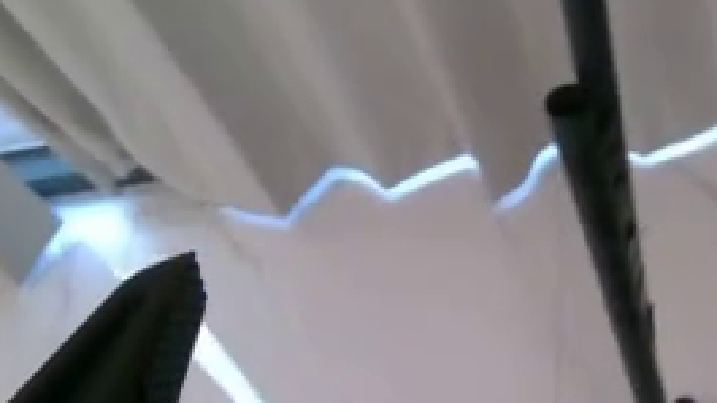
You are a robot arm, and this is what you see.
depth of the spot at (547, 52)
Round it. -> About 124 centimetres
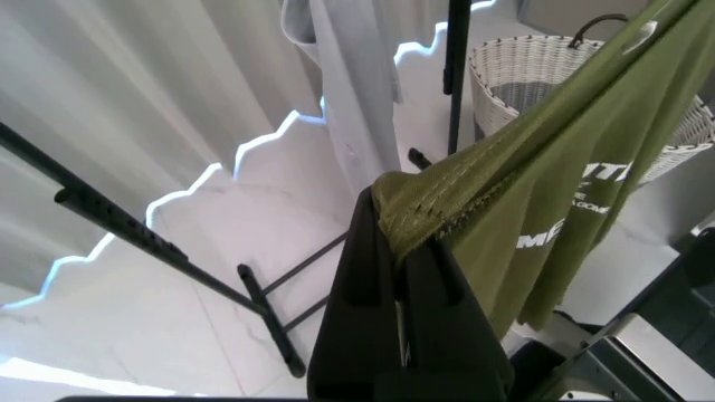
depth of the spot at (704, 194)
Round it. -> About 109 centimetres
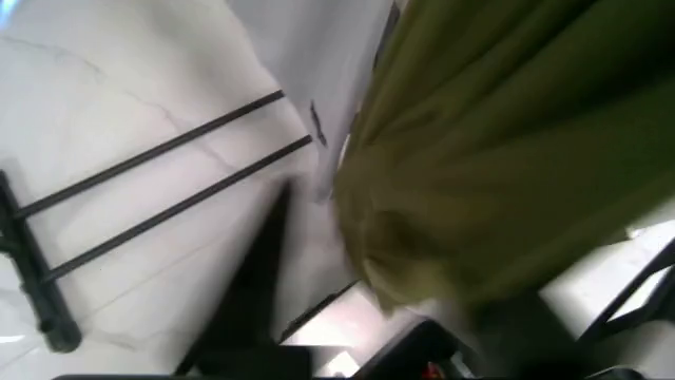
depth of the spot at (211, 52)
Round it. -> About 89 centimetres
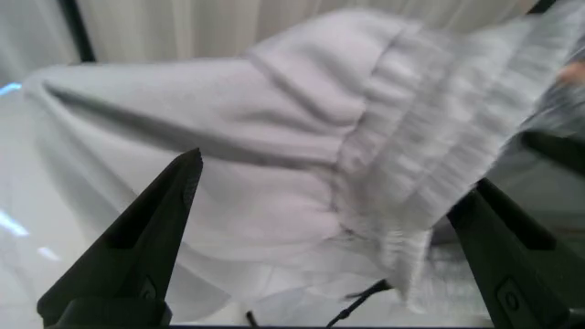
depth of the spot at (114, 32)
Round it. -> About 106 centimetres
